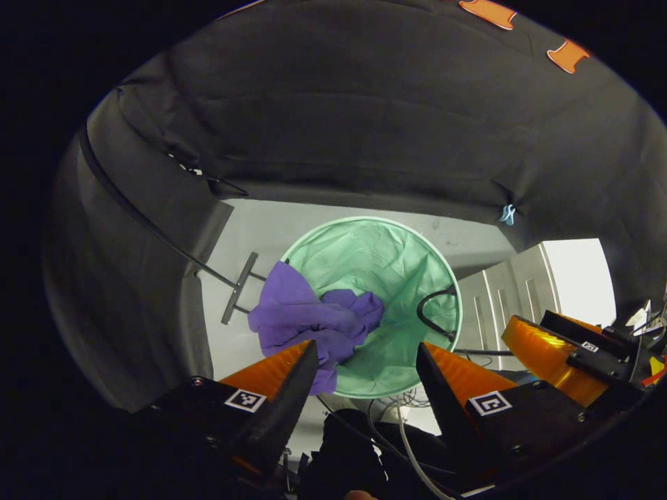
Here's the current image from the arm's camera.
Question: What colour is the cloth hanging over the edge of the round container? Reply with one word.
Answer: Purple

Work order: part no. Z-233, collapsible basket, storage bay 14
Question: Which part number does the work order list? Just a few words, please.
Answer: Part no. Z-233

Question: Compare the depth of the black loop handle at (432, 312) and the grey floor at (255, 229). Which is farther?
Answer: grey floor

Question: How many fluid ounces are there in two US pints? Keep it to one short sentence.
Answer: Two US pints are 32 US fluid ounces.

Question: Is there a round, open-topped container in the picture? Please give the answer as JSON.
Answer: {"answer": "yes"}

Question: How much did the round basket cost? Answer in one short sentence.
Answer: I can't tell its price from the photo.

